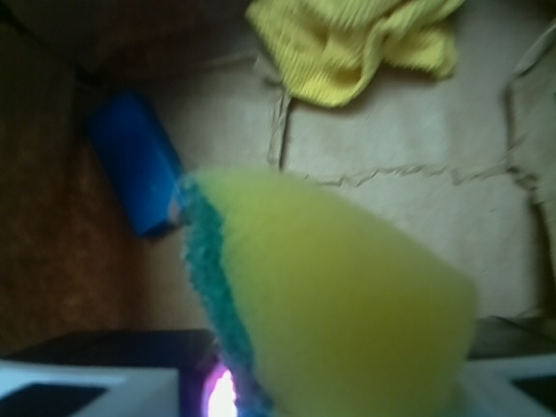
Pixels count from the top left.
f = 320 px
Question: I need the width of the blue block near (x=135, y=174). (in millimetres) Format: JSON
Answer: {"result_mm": 33}

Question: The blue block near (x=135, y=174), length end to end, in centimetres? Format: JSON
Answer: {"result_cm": 6.6}

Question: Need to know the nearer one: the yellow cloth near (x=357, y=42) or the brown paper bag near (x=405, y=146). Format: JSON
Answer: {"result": "yellow cloth"}

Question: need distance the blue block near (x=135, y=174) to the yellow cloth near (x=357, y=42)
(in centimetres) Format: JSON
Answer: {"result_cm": 10.9}

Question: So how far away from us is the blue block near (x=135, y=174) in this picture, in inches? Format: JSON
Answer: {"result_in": 5.6}

